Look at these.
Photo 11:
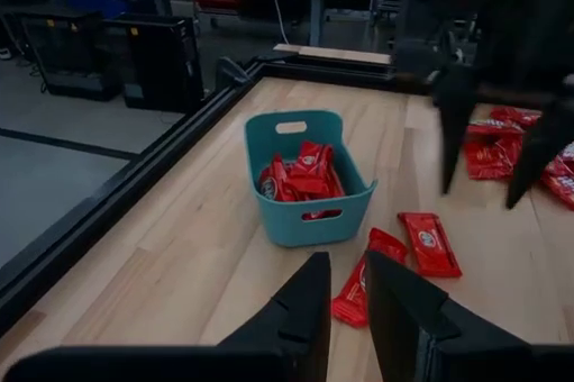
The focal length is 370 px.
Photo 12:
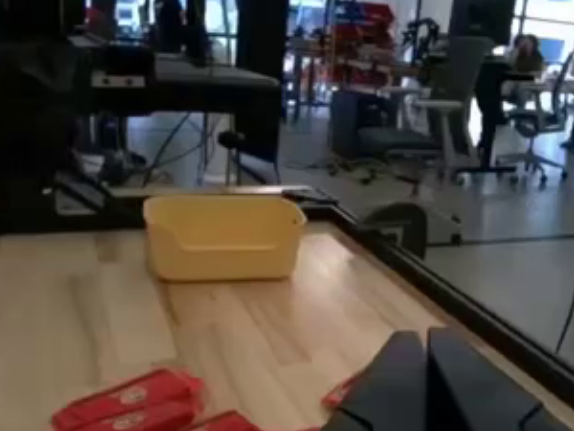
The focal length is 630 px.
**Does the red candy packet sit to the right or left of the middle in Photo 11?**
right

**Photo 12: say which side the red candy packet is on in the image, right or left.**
left

